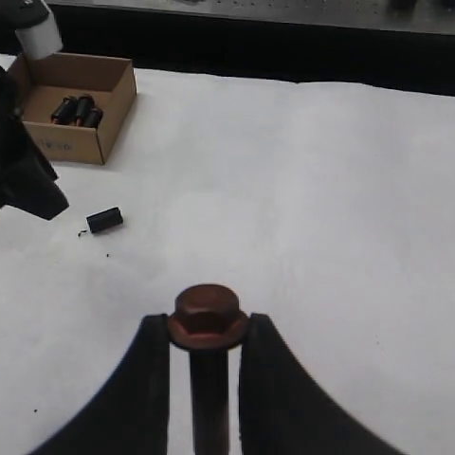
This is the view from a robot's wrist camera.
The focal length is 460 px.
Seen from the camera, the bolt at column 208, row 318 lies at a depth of 10.4cm.
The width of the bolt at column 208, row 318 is 1.8cm.
